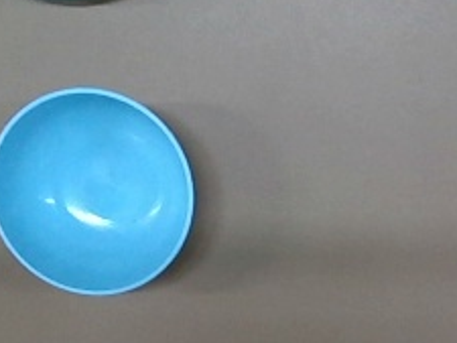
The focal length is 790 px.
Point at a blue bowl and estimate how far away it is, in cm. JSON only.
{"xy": [90, 177], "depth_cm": 55.5}
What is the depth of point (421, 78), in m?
0.536
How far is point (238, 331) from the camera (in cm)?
58.3
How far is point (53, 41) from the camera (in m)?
0.539
